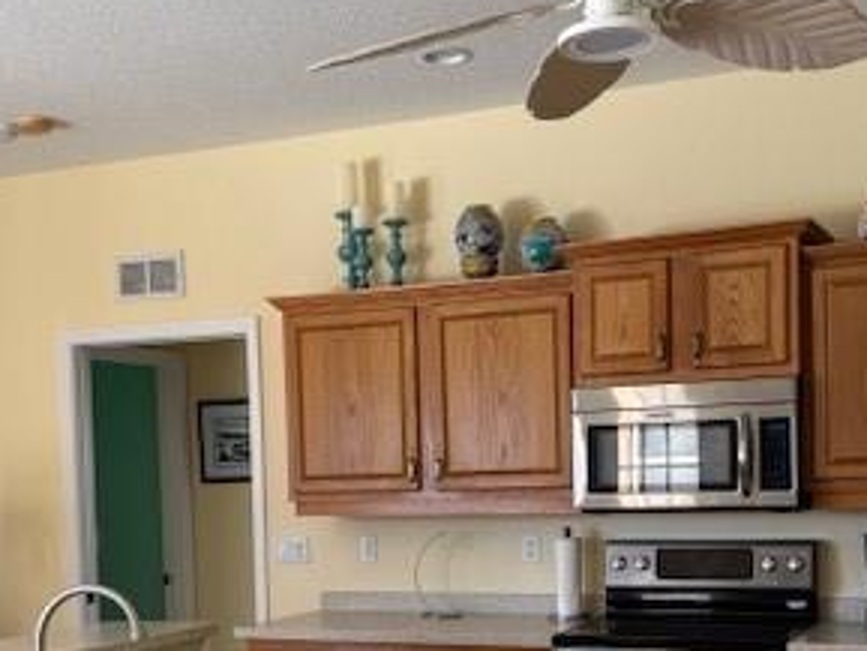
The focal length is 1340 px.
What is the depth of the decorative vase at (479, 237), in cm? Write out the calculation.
Edge pixels: (479, 203), (479, 278)
Physical size ≈ 26.7 cm
Size in pixels = 278 − 203 = 75 px
Distance = focal length × physical size ÷ size in pixels = 1340 × 26.7 ÷ 75 = 477.0 cm
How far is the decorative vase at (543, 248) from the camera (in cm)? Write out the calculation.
Edge pixels: (543, 216), (543, 273)
Physical size ≈ 19.9 cm
Size in pixels = 273 − 216 = 57 px
Distance = focal length × physical size ÷ size in pixels = 1340 × 19.9 ÷ 57 = 467.8 cm
